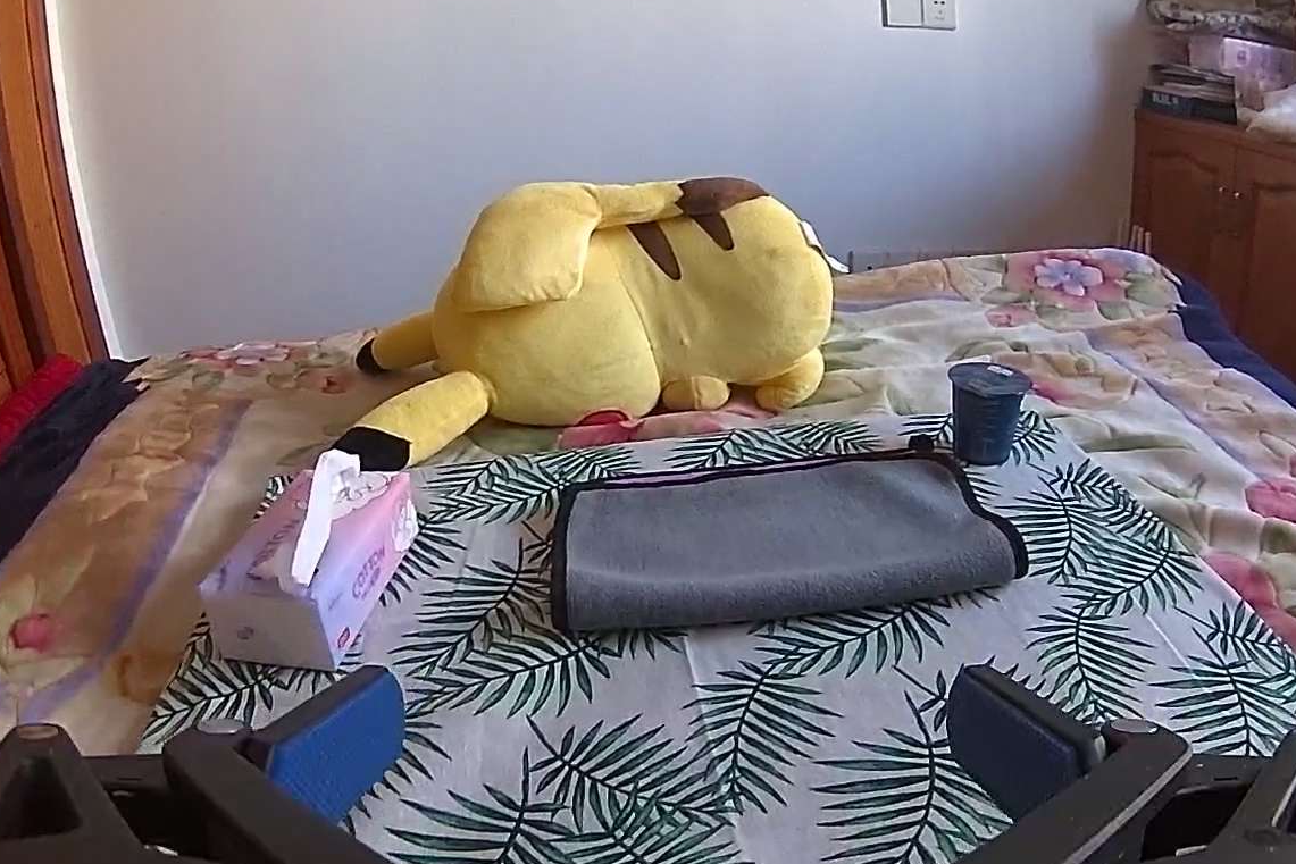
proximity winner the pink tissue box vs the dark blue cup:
pink tissue box
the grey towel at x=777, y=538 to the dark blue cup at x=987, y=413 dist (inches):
8.1
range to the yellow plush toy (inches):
29.8
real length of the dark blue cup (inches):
3.2
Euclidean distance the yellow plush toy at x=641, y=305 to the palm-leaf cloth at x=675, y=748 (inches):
18.2
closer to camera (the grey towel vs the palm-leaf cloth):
palm-leaf cloth
